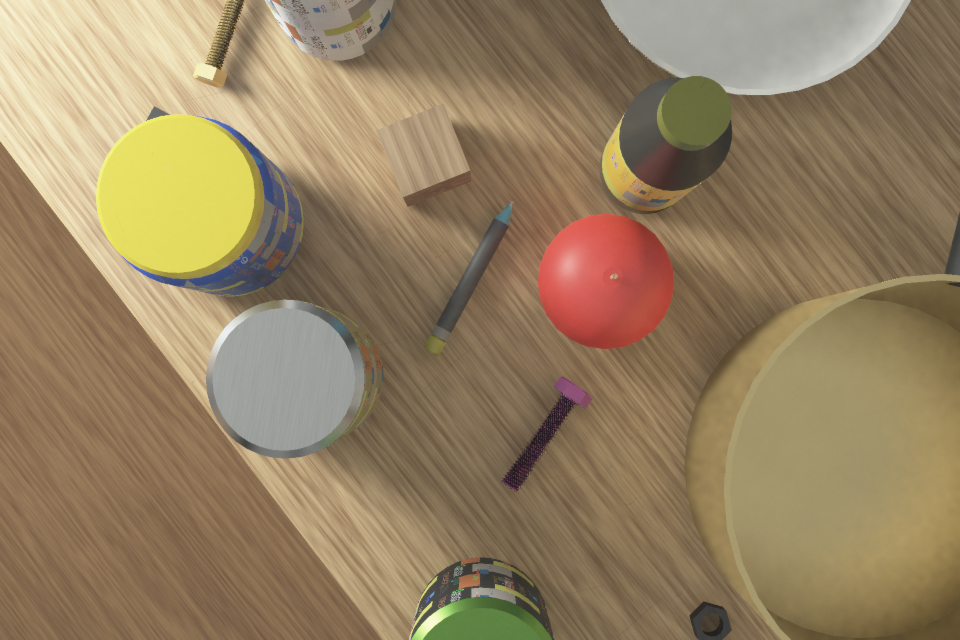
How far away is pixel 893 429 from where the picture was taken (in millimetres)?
624

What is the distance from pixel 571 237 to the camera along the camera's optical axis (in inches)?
22.71

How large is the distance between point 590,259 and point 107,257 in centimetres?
27.3

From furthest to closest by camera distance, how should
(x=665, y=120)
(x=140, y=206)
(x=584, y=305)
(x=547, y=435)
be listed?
(x=547, y=435) → (x=584, y=305) → (x=140, y=206) → (x=665, y=120)

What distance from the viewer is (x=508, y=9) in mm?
635

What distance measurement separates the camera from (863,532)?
24.48 inches

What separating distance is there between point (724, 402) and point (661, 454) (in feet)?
0.273

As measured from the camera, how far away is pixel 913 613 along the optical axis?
0.620 meters

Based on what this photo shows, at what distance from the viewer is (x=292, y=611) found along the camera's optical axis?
54.41 inches

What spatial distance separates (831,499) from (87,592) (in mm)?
1046

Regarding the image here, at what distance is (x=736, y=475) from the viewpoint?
623mm

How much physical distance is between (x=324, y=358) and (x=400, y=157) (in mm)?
131

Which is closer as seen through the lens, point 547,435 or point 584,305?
point 584,305

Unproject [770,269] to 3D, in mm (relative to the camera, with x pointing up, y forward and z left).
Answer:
(28, 630, -163)

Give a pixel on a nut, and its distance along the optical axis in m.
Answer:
(703, 612), 0.614 m

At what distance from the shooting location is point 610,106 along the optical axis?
2.077ft

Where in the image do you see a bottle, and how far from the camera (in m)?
[667,143], 0.499 m

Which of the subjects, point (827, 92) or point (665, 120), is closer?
point (665, 120)

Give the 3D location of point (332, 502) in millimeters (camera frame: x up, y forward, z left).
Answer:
(-102, 626, 82)
